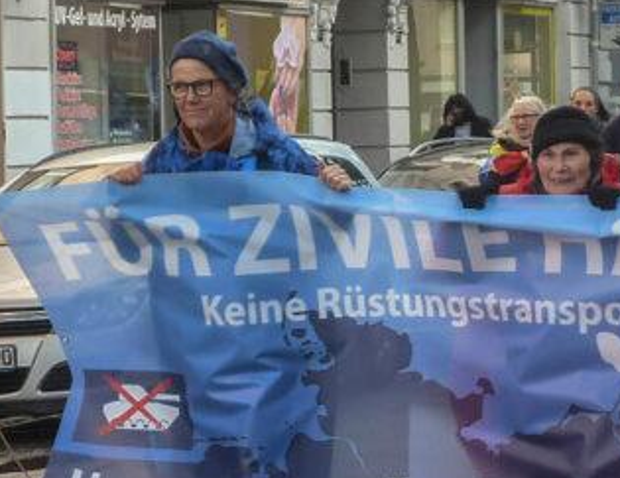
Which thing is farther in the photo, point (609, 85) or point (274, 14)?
point (609, 85)

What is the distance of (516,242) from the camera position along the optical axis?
23.5 feet

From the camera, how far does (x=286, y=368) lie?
7.27m

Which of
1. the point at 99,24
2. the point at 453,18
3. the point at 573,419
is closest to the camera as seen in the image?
the point at 573,419

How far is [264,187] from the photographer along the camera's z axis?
7.33m

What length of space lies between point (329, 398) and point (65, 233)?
95cm

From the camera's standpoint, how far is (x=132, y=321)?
7458 mm

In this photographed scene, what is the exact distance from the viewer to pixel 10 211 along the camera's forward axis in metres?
7.61

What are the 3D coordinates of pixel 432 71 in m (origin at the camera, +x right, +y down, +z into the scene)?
(1.30, -1.79, 27.12)

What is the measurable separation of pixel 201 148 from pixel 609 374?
1378 mm

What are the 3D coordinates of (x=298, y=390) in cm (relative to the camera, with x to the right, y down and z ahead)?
(-3, 43, 727)

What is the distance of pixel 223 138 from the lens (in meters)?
7.42

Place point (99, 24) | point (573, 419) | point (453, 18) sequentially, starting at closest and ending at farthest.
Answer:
point (573, 419), point (99, 24), point (453, 18)

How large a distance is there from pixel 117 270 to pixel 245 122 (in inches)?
22.5

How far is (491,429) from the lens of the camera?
7.12 m

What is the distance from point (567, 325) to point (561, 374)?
5.4 inches

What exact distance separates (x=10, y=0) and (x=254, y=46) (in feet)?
11.9

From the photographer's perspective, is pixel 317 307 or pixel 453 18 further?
pixel 453 18

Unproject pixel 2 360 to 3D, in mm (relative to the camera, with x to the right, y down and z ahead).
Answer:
(-1533, 609, 12895)

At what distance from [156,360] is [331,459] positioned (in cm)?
60

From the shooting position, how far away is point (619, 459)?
6.93 metres

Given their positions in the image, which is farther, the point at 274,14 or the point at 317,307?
the point at 274,14

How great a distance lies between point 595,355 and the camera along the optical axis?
7.03 m
